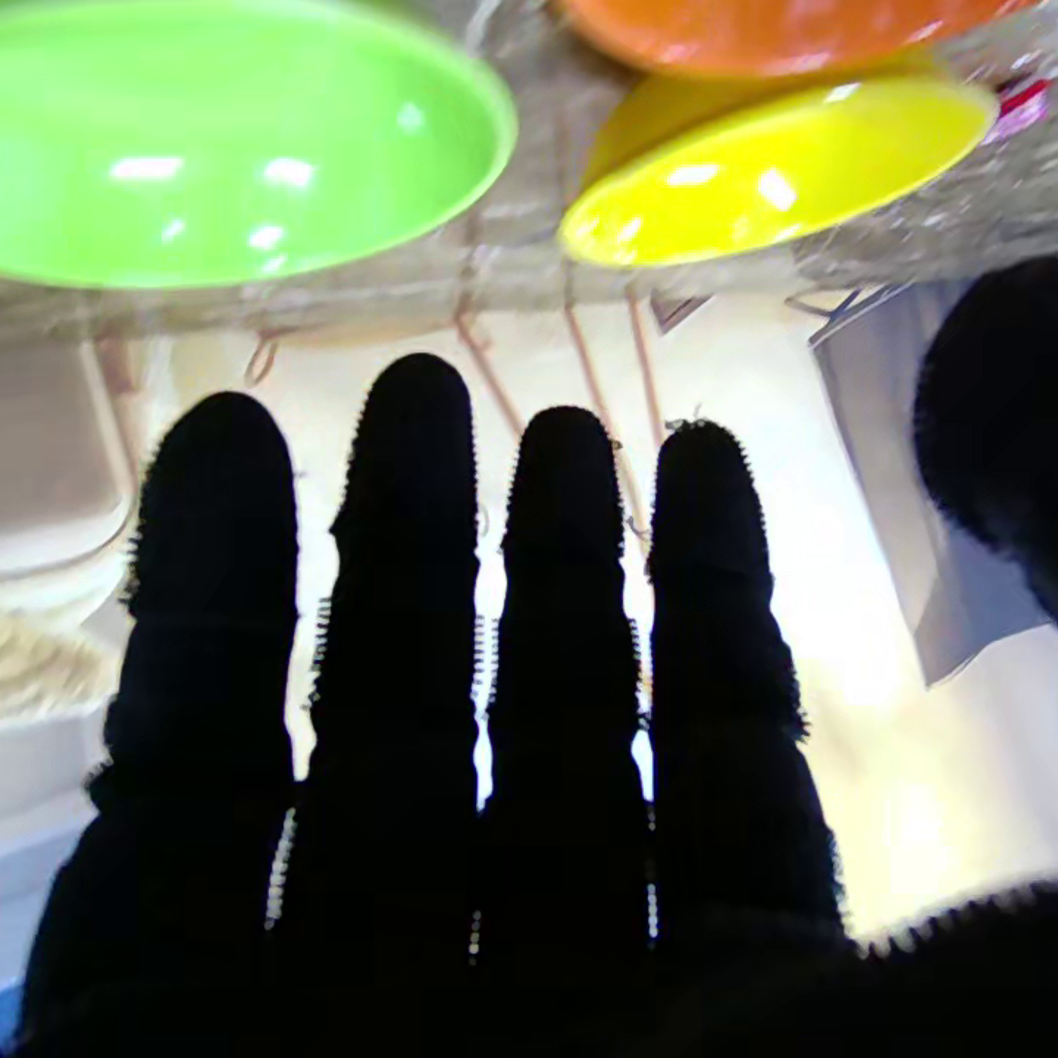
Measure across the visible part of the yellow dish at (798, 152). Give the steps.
True size ≈ 12.7 cm
Opposite edges: (586, 177), (976, 144)
Apparent size = √((976 − 586)² + (177 − 144)²) = 391 px
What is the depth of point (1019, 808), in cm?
83.4
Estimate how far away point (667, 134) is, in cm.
23.7
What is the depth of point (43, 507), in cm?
43.8
